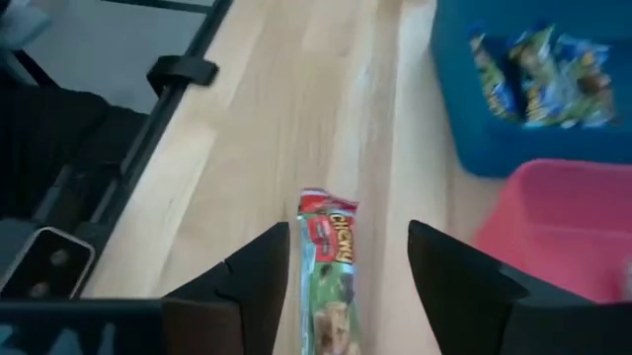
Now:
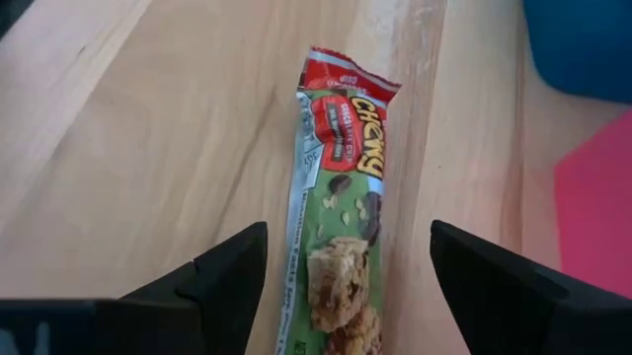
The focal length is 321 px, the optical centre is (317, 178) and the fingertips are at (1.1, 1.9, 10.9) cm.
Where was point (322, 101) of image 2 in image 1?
[312, 220]
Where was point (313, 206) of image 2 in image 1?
[313, 285]
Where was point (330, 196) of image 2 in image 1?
[322, 278]
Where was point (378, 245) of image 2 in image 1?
[354, 305]
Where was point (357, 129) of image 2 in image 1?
[334, 236]
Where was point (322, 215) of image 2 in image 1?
[318, 290]
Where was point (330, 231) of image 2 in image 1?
[324, 299]
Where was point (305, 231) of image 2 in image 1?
[310, 300]
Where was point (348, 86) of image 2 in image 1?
[327, 205]
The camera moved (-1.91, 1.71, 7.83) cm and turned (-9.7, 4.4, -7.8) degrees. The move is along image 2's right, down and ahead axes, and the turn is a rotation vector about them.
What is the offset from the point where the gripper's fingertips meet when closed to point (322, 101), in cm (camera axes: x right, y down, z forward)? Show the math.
In image 1: (312, 220)
Lens distortion: small
With the camera's turn undone = (312, 220) rotated by (9.7, -4.4, 7.8) degrees = (285, 163)
Parallax in y = 163 - 101 = 62 px
Pixels from centre = 163 - 178 = -15 px
Depth = (focal length * move down - pixels from centre * move ahead) / parallax = (321 * 1.71 - (-15) * 7.83) / 62 = (548.91 - (-117.45)) / 62 = 666.36 / 62 = 10.7 cm
Right of the camera = (x - centre x) * depth / focal length = (322 - 317) * 10.7 / 321 = 0.2 cm
Down from the camera = (y - centre y) * depth / focal length = (101 - 178) * 10.7 / 321 = -2.6 cm
From the fingertips = (right, down, depth) - fingertips = (0.2, -2.6, 10.7) - (1.1, 1.9, 10.9) = (-0.9, -4.5, -0.2) cm
If I closed now, would that point be between the fingertips? no
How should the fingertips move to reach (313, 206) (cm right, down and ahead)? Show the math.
In image 1: (313, 285)
Lens distortion: small
With the camera's turn undone = (313, 285) rotated by (9.7, -4.4, 7.8) degrees = (279, 225)
Parallax in x = 279 - 313 = -34 px
Pixels from centre = 279 - 317 = -38 px
Depth = (focal length * move right - pixels from centre * move ahead) / parallax = (321 * (-1.91) - (-38) * 7.83) / (-34) = (-613.11 - (-297.54)) / (-34) = -315.57 / (-34) = 9.3 cm
Right of the camera = (x - centre x) * depth / focal length = (313 - 317) * 9.3 / 321 = -0.1 cm
Down from the camera = (y - centre y) * depth / focal length = (206 - 178) * 9.3 / 321 = 0.8 cm
From the fingertips = (right, down, depth) - fingertips = (-0.1, 0.8, 9.3) - (1.1, 1.9, 10.9) = (-1.2, -1.1, -1.6) cm
If I closed now, would that point be between the fingertips? maybe
